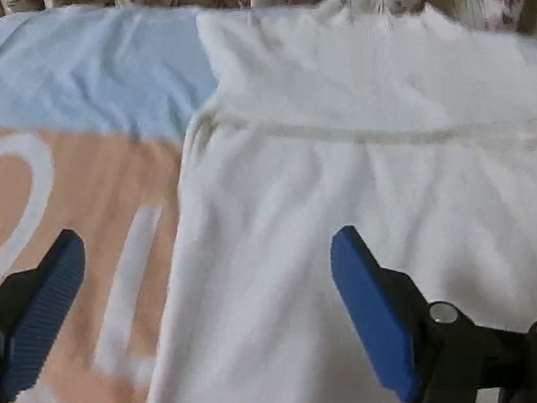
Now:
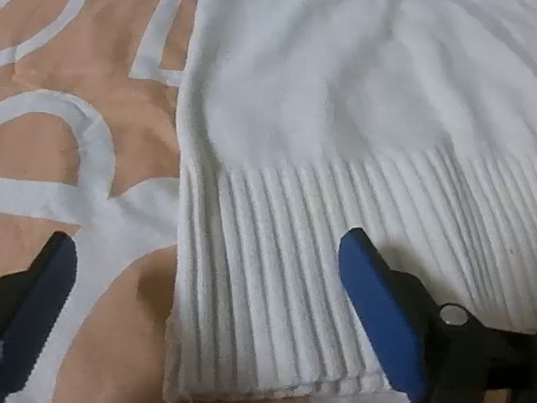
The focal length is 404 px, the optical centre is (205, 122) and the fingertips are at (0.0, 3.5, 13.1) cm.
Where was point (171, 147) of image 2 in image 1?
out of view
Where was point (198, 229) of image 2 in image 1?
out of view
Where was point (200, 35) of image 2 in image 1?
[174, 314]
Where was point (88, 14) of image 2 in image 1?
[50, 230]
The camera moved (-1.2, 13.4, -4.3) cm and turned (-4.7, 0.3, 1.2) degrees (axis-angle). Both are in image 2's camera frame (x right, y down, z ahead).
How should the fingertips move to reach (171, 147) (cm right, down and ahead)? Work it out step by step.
In image 1: out of view, so can't triangulate
Estimated depth ≈ 18.3 cm
Right of the camera = (x - centre x) · depth / focal length = (171 - 205) · 18.3 / 404 = -1.5 cm
Down from the camera = (y - centre y) · depth / focal length = (147 - 122) · 18.3 / 404 = 1.1 cm
Offset = (right, down, depth) - fingertips = (-1.5, 1.1, 18.3) - (0.0, 3.5, 13.1) = (-1.5, -2.4, 5.2) cm
Between the fingers? no
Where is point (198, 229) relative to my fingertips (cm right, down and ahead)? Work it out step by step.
In image 1: out of view, so can't triangulate
Estimated depth ≈ 14.3 cm
Right of the camera = (x - centre x) · depth / focal length = (198 - 205) · 14.3 / 404 = -0.2 cm
Down from the camera = (y - centre y) · depth / focal length = (229 - 122) · 14.3 / 404 = 3.8 cm
Offset = (right, down, depth) - fingertips = (-0.2, 3.8, 14.3) - (0.0, 3.5, 13.1) = (-0.2, 0.3, 1.2) cm
Between the fingers? maybe
